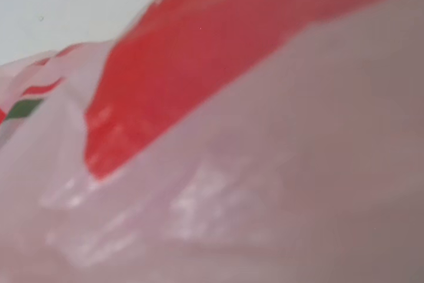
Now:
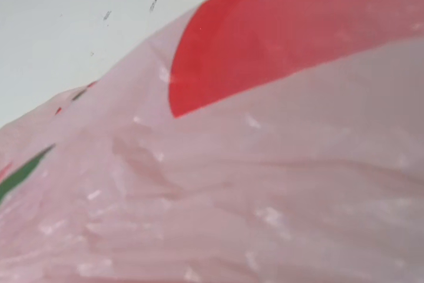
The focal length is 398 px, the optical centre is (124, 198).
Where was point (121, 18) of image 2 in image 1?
out of view
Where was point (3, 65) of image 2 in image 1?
out of view
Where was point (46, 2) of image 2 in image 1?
out of view
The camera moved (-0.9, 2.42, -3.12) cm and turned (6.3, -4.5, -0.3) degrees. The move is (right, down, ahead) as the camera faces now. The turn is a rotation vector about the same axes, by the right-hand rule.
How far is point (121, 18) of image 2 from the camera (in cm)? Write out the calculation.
In image 1: out of view, so can't triangulate
Estimated depth ~ 32.3 cm
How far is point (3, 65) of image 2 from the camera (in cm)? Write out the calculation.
In image 1: out of view, so can't triangulate
Estimated depth ~ 35.4 cm
